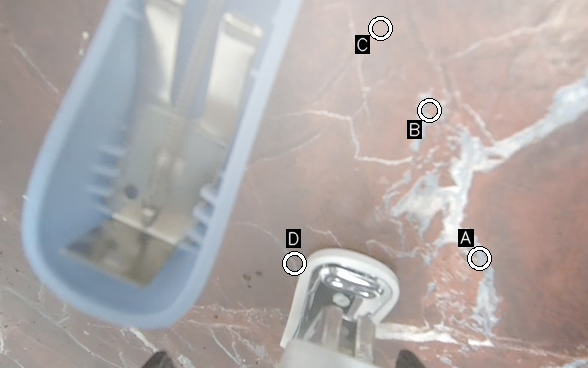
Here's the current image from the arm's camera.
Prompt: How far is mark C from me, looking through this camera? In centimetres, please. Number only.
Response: 6.3

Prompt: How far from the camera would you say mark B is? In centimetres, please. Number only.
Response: 7.1

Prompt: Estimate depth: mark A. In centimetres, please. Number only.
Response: 9.3

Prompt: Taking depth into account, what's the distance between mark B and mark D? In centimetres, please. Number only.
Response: 6.1

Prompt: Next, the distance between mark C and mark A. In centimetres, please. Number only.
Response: 6.3

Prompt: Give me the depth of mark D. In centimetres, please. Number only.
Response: 11.1

